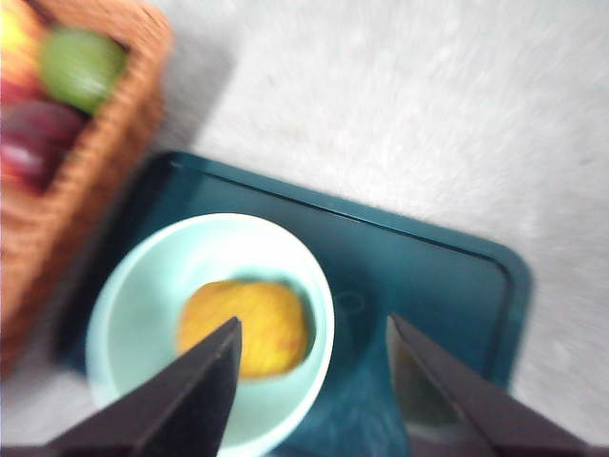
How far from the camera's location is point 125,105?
0.259m

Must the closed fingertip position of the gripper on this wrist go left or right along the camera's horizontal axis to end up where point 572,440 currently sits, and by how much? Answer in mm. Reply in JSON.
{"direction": "right", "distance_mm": 40}

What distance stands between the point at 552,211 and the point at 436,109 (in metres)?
0.101

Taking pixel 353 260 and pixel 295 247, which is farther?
pixel 353 260

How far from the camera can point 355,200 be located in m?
0.286

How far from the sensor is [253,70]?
0.333m

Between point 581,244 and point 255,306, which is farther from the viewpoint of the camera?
point 581,244

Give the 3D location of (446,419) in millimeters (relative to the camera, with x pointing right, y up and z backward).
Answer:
(25, -36, -81)

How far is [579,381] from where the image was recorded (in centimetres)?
23.2

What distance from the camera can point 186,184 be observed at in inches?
11.95

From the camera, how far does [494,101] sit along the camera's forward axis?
298mm

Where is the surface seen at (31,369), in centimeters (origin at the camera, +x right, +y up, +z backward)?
(-17.9, -9.1, -27.4)

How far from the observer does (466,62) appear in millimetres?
311

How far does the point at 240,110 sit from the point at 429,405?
0.905 ft

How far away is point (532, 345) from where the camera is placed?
0.242 metres

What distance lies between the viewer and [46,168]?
26.2 cm

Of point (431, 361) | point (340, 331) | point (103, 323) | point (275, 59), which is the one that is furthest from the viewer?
point (275, 59)

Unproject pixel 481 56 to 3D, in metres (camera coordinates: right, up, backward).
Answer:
(0.122, 0.123, -0.311)

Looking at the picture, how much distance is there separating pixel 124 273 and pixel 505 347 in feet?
0.689

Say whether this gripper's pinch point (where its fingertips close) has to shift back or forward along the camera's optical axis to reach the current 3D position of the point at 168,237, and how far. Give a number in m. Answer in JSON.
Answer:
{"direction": "forward", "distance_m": 0.110}

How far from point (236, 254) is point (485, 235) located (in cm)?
15.3

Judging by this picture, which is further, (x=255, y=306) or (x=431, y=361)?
(x=255, y=306)

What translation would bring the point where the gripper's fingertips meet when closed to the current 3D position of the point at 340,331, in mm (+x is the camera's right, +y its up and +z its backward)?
(16, -33, -133)

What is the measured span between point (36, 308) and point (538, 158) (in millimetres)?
331

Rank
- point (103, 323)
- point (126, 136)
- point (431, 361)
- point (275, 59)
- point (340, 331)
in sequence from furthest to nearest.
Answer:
point (275, 59) → point (126, 136) → point (340, 331) → point (103, 323) → point (431, 361)

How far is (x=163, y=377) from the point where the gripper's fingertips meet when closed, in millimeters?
47

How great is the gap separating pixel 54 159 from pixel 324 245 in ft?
0.570
